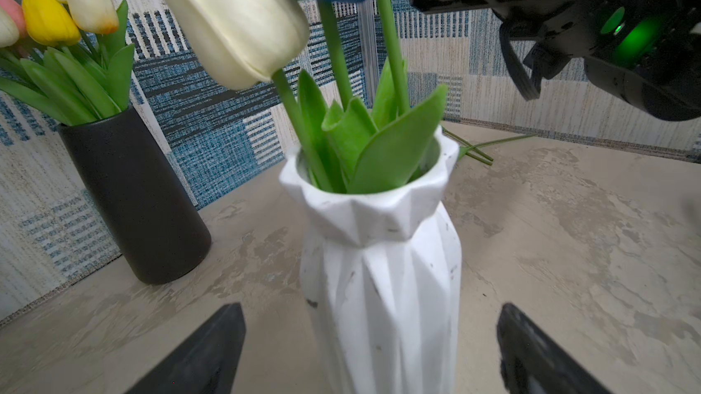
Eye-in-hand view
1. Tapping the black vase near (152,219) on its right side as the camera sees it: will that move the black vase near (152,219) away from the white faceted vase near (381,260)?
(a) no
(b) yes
b
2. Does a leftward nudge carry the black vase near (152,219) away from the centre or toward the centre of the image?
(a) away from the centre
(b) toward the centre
a
